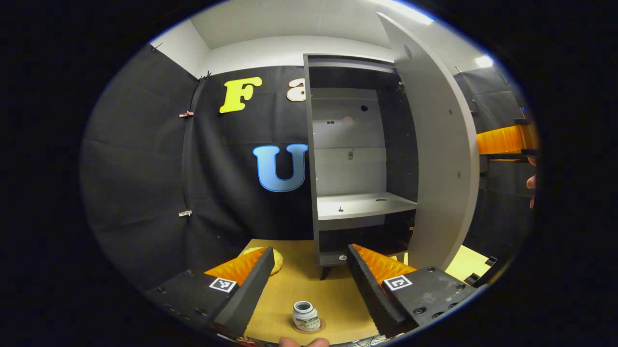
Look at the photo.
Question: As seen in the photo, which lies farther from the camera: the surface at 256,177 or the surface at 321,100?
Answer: Probably the surface at 256,177.

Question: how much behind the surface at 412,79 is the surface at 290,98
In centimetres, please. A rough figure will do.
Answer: Approximately 55 cm.

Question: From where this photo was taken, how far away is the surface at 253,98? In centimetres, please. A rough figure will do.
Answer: The surface at 253,98 sits about 84 cm away.

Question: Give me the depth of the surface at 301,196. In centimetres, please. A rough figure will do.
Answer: That's 88 cm.

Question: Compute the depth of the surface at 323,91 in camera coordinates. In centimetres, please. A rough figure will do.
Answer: It's 68 cm away.

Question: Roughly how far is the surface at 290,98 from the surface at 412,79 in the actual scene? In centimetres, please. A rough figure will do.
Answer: My estimate is 74 cm.

